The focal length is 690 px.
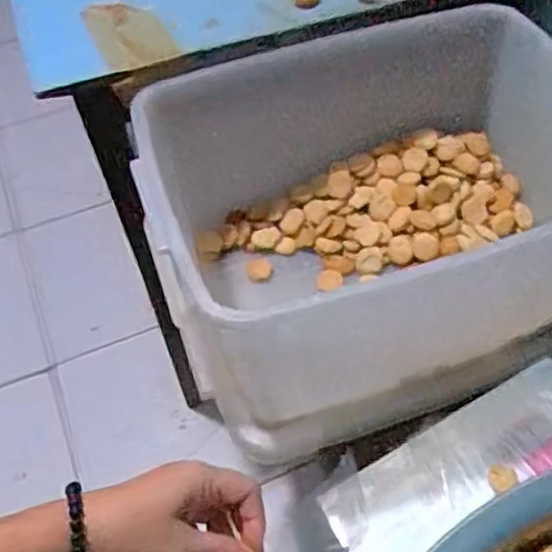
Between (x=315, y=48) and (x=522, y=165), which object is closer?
(x=315, y=48)

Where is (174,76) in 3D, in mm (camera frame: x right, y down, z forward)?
(-106, -213, 743)

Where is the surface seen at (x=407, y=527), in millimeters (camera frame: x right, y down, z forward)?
(131, 250, 674)

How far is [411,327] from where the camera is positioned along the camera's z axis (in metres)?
0.71

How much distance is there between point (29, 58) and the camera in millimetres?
920

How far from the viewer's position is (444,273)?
2.227 ft

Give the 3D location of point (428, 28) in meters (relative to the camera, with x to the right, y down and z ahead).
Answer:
(0.178, -0.291, 0.795)

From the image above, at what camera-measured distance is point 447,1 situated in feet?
2.56

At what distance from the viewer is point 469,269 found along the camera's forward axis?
67.1 centimetres

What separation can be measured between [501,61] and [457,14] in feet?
0.27

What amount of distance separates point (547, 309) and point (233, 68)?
43.3 cm

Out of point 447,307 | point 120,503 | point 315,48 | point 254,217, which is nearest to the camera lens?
point 120,503

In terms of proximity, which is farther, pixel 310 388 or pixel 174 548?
pixel 310 388

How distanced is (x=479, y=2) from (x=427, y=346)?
1.329ft

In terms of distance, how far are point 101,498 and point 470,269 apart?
0.41 m

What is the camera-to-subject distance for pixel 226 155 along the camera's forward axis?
2.780 ft

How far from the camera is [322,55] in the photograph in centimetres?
78.1

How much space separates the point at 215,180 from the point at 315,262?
163 millimetres

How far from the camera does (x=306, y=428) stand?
2.495ft

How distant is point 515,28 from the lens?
2.615 ft

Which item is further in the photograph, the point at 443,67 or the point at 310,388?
the point at 443,67

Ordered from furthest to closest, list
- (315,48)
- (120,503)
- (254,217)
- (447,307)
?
(254,217) → (315,48) → (447,307) → (120,503)

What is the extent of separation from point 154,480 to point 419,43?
1.942 feet
